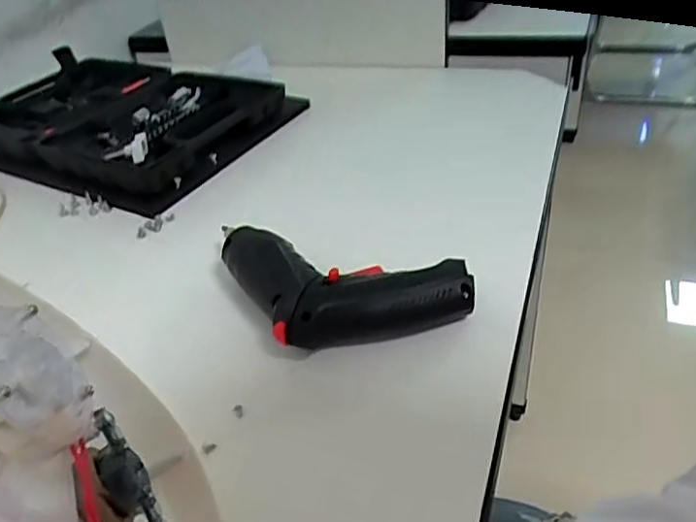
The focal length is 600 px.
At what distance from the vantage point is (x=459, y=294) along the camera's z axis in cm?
36.2

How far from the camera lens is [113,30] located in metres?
0.98

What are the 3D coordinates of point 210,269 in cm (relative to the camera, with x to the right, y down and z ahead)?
(-10.4, 0.6, 44.3)

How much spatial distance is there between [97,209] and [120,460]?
1.147ft

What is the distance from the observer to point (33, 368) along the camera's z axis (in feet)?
0.61

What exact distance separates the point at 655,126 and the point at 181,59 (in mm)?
2302

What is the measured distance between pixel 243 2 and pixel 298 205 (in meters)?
0.26

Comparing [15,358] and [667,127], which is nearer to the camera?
[15,358]

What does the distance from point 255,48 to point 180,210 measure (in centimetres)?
32.5

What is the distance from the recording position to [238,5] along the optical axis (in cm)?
71.6

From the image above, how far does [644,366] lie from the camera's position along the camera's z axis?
1.52 m

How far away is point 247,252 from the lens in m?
0.40

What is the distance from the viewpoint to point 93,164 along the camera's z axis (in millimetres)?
529

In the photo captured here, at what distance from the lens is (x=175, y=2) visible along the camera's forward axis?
0.79 m

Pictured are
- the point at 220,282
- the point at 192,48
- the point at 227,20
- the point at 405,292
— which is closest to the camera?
the point at 405,292

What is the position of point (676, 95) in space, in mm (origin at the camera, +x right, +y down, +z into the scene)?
(1241, -628, 2340)

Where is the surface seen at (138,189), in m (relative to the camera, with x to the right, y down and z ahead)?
(-0.187, -0.063, 0.520)

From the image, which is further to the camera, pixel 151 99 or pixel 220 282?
pixel 151 99

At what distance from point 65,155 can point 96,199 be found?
56 millimetres

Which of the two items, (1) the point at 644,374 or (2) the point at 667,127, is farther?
(2) the point at 667,127

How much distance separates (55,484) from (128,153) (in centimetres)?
38.6

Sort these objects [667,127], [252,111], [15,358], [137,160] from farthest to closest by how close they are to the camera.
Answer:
1. [667,127]
2. [252,111]
3. [137,160]
4. [15,358]

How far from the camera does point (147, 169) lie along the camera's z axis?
1.686 ft
